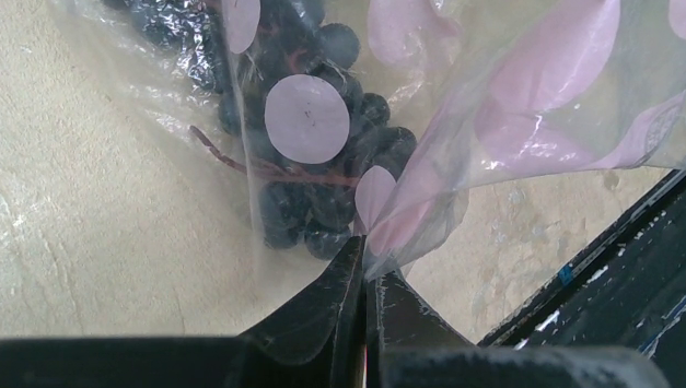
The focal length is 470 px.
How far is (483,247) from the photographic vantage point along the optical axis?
244 millimetres

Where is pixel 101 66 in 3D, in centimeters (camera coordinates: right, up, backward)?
(-8.9, 4.8, -18.3)

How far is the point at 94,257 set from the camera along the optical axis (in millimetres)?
184

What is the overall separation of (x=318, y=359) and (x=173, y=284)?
0.146 meters

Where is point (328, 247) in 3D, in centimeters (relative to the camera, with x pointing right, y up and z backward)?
(-0.5, -2.1, -18.7)

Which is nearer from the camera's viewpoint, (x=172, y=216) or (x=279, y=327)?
(x=279, y=327)

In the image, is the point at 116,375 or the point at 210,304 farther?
the point at 210,304

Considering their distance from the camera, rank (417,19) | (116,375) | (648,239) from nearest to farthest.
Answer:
1. (116,375)
2. (417,19)
3. (648,239)

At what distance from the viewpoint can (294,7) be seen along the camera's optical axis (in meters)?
0.173

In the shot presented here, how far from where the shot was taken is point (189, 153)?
0.636 ft

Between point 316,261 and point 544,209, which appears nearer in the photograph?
point 316,261

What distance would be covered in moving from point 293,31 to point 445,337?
132 mm

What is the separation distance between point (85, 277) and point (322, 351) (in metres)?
0.147

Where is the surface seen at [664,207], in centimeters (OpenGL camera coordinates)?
(21.2, -0.9, -29.0)

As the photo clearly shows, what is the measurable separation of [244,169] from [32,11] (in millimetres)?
92

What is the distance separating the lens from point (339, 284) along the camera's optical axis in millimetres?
103

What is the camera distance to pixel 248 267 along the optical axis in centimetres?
20.3

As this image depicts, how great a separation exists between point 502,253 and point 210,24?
0.587ft

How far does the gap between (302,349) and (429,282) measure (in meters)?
0.172

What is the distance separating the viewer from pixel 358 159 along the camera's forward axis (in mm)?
167

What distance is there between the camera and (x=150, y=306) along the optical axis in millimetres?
191

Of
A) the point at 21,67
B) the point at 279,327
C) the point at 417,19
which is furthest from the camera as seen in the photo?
the point at 417,19

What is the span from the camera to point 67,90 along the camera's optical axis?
180 mm
